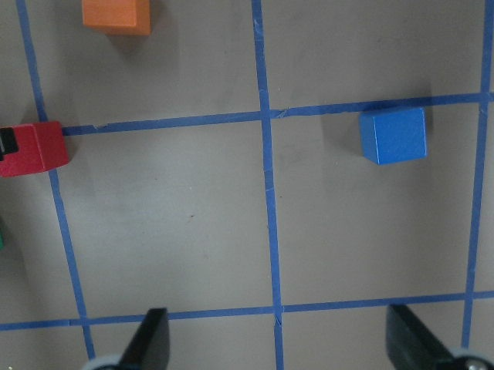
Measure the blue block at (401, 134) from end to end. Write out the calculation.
Physical size ~ 6.2 cm
Edges: (361, 139), (425, 132)
Size in the image = sqrt((425 - 361)**2 + (139 - 132)**2) = 64 px
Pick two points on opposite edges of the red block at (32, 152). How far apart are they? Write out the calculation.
Physical size ~ 4.8 cm
Edges: (28, 124), (35, 173)
Size in the image = sqrt((35 - 28)**2 + (173 - 124)**2) = 49 px
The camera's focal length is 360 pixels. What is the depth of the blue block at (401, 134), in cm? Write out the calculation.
Distance from the camera = focal length * physical size / size in the image = 360 * 6.2 / 64 = 34.9 cm
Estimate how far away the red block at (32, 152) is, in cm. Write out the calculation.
Distance from the camera = focal length * physical size / size in the image = 360 * 4.8 / 49 = 35.3 cm
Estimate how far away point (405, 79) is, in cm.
37.9
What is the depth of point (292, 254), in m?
0.428
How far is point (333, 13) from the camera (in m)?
0.365
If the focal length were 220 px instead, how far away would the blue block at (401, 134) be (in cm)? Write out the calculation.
Distance from the camera = focal length * physical size / size in the image = 220 * 6.2 / 64 = 21.3 cm
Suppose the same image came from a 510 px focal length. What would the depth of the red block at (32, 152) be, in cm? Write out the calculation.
Distance from the camera = focal length * physical size / size in the image = 510 * 4.8 / 49 = 50.0 cm
